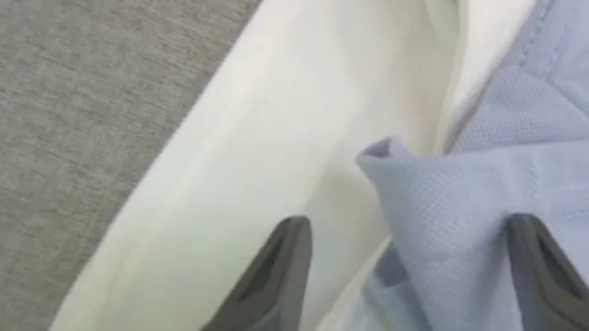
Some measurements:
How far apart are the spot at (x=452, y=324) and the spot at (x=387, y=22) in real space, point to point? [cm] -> ~8.5 cm
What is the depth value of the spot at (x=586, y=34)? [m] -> ~0.135 m
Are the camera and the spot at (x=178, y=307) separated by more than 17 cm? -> Nope
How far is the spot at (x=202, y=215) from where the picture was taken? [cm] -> ~12.5 cm
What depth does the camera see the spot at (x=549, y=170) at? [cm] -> ~11.6 cm
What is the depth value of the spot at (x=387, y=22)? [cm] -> ~14.5 cm
